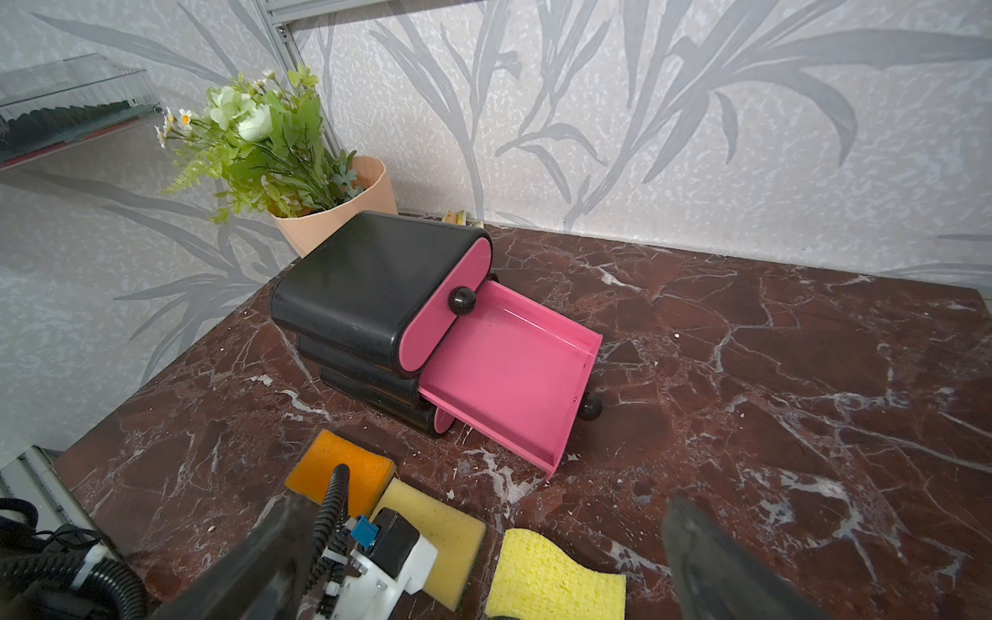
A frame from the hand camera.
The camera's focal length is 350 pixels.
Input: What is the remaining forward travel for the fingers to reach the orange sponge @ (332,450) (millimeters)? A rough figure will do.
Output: 250
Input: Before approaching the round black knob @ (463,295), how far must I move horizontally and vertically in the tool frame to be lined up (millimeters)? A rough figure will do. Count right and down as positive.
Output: (-25, 59)
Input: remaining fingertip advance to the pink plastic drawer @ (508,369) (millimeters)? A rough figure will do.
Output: 285
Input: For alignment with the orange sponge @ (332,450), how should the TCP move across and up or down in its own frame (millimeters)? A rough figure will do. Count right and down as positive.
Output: (-190, 246)
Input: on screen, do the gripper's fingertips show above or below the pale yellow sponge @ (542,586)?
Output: above
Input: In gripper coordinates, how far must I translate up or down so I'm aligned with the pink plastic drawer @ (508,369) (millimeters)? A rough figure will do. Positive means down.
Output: 156
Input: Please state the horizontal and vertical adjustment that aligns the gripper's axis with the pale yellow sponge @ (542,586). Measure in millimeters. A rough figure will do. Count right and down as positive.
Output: (49, 246)
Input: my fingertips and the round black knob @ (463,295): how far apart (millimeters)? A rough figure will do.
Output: 276
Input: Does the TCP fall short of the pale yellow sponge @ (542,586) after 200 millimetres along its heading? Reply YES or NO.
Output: NO
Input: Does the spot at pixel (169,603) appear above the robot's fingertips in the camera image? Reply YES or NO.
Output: NO
